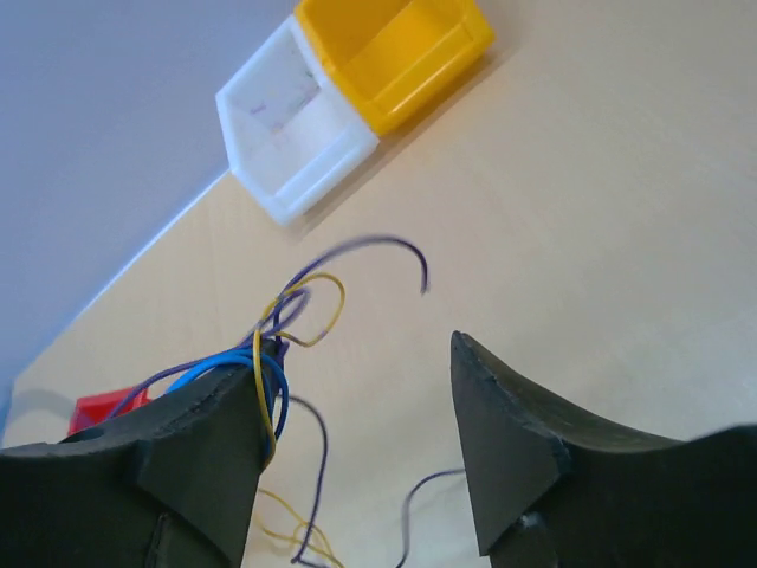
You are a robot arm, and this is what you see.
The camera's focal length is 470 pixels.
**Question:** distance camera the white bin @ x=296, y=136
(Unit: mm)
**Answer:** 515 millimetres.

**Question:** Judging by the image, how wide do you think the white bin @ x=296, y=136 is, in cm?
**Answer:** 12.0 centimetres.

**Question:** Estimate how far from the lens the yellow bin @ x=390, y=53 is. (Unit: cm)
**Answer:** 47.1 centimetres.

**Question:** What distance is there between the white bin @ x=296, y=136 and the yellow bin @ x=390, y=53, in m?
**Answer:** 0.133 metres.

